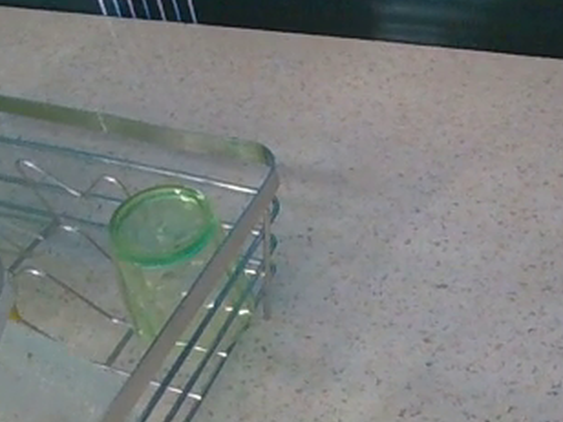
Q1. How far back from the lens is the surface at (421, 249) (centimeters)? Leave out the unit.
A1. 48.2

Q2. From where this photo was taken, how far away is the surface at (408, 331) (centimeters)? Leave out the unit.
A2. 43.3

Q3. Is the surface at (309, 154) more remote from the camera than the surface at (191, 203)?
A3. Yes

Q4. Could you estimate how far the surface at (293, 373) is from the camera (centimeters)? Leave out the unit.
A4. 42.8

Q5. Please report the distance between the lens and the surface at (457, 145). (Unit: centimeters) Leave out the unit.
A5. 55.5

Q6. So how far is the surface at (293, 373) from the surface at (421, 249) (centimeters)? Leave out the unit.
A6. 12.5

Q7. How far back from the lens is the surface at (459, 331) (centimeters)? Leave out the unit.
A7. 42.6

